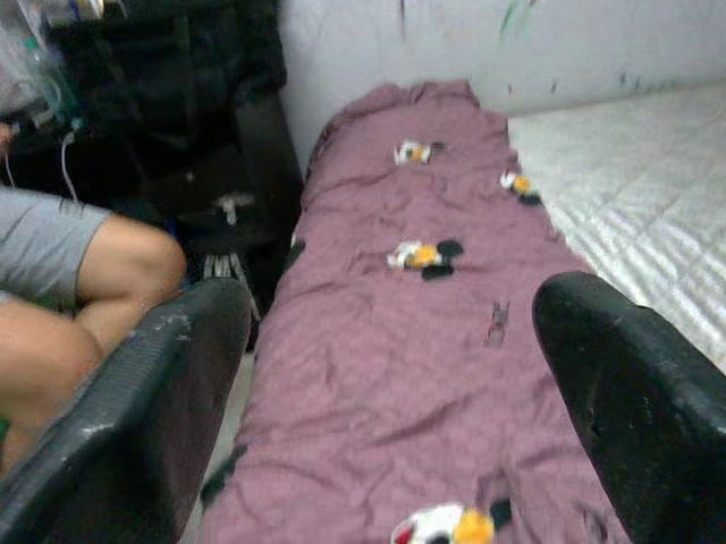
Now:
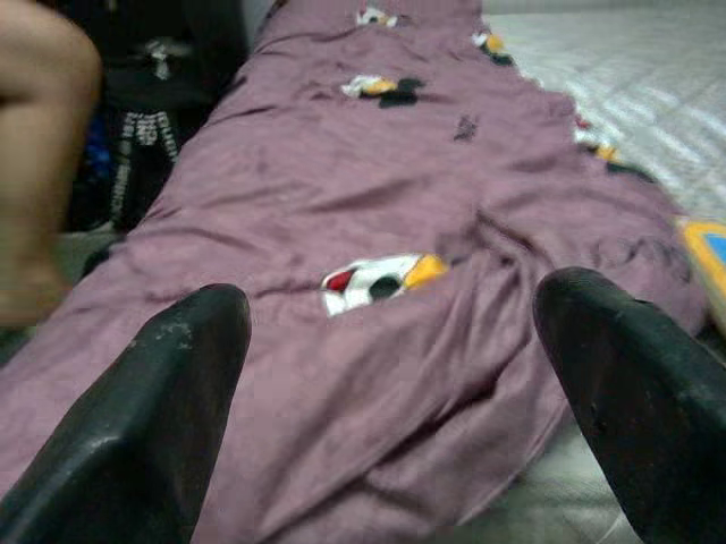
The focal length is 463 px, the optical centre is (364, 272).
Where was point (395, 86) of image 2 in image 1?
[434, 257]
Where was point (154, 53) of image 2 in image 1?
[224, 206]
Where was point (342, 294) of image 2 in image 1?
out of view
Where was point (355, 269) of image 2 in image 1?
[414, 524]
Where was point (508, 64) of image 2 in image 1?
[536, 203]
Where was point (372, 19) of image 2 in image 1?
[408, 153]
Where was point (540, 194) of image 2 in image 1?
[558, 448]
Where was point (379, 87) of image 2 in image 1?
[420, 260]
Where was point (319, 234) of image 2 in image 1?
[383, 474]
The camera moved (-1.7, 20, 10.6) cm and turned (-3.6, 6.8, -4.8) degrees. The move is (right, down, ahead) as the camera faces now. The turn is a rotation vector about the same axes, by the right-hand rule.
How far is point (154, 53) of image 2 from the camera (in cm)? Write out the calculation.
Match in image 1: (224, 206)
Lens distortion: small
Corrected for the turn = (224, 206) rotated by (3.6, -6.8, 4.8) degrees = (167, 158)
Shift in y = 158 - 53 = 105 px
Pixels from centre = 158 - 272 = -114 px
Depth = (focal length * move down - pixels from centre * move ahead) / shift = (463 * 20 - (-114) * 10.6) / 105 = (9260 - (-1208.4)) / 105 = 10468.4 / 105 = 99.7 cm
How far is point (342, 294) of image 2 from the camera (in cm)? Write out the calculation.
Match in image 1: out of view, so can't triangulate
Estimated depth ~ 30.1 cm
